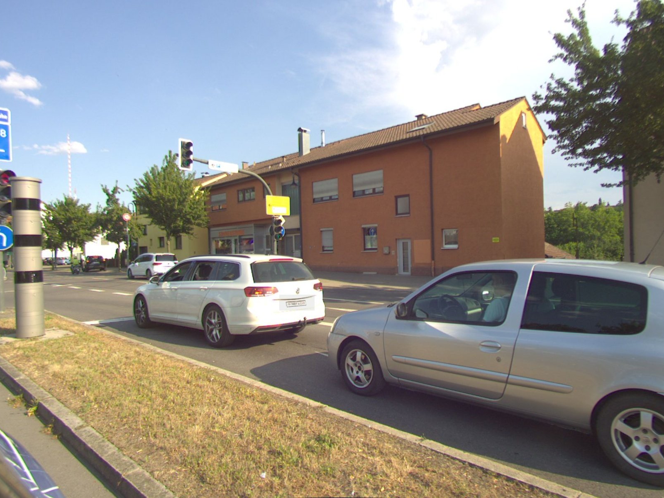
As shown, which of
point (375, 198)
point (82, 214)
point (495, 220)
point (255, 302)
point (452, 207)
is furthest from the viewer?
point (82, 214)

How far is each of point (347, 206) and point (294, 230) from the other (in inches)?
190

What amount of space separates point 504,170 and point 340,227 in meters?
10.2

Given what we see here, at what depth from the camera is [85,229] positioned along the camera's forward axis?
47035 millimetres

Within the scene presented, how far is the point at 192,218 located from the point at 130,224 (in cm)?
1007

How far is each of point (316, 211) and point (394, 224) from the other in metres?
6.30

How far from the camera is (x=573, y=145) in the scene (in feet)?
39.8

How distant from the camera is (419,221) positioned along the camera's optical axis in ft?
69.9

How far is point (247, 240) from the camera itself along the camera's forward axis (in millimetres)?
34882

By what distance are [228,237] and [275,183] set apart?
7.46m

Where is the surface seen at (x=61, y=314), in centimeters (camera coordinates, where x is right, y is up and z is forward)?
(-705, -167, 1106)

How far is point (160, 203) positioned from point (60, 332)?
23.9 m

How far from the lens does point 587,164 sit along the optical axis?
1265 centimetres

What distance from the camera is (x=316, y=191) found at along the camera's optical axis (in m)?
26.8

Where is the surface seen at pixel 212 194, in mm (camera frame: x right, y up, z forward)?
(-9978, 4478, 35077)

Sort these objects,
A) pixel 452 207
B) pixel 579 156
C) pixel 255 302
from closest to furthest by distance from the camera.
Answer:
pixel 255 302, pixel 579 156, pixel 452 207

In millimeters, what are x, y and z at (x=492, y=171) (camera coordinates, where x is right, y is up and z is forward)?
(7310, 3409, 18552)

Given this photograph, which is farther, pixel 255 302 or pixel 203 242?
pixel 203 242

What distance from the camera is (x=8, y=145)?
10589 millimetres

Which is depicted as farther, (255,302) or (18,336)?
(18,336)

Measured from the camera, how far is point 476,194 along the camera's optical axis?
1912 cm

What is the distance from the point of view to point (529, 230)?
67.9 ft

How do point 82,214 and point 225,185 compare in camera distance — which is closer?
point 225,185
